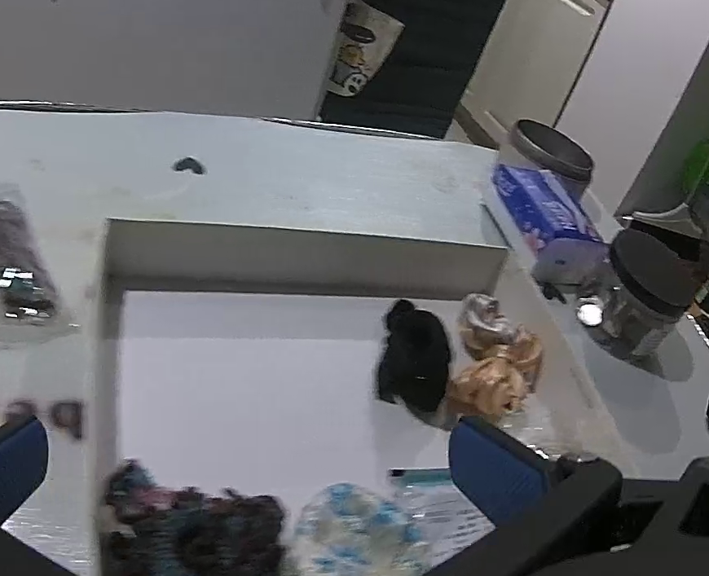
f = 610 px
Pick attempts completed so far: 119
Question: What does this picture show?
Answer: It shows a robot gripper's view of a shallow white box with scrunchie-like fabric items in it, on a light-coloured table with jars and packages around it.

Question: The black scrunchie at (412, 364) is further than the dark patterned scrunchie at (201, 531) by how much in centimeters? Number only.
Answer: 15.5

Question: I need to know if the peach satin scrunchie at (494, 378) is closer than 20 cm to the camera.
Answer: No.

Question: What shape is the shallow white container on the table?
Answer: It is rectangular with low, straight sides.

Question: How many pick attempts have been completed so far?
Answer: So far, 119 pick attempts have been completed.

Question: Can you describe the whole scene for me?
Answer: A shallow white box sits on a pale tabletop, holding several soft, bunched-up fabric items, including a black one, a shiny peach one and a dark patterned one. Jars with a blue and purple package beside them stand to the right, and a clear plastic packet lies to the left. Dark gripper fingers with blue pads reach in from the bottom corners.

